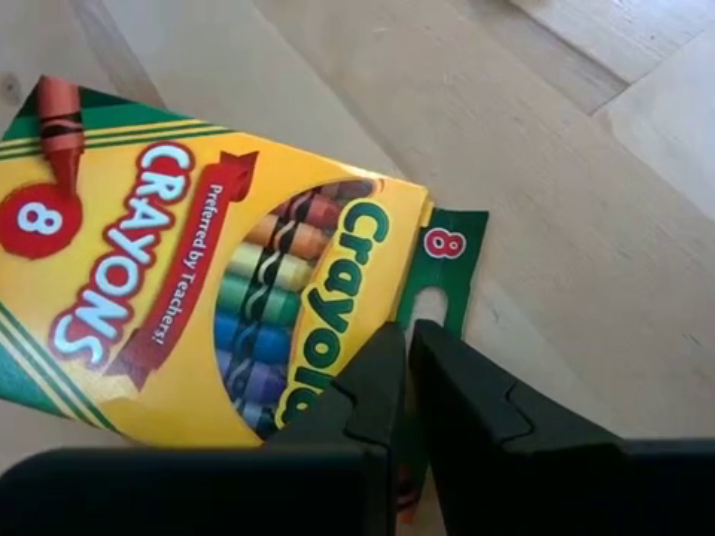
Compute the depth of pixel (264, 78) in camera coordinates. Roughly is fine. Answer: 15 cm.
Compute the depth of pixel (99, 259) in camera coordinates. Roughly is fine. Answer: 10 cm.
Compute the depth of pixel (213, 331) in camera coordinates. Roughly is fine. Answer: 10 cm.
Compute the depth of pixel (548, 255) in camera coordinates. Roughly is fine. Answer: 11 cm.
Compute the depth of pixel (377, 368) in camera coordinates. Roughly is fine. Answer: 8 cm.
Compute the depth of pixel (617, 244) in camera coordinates. Roughly is fine. Answer: 11 cm.
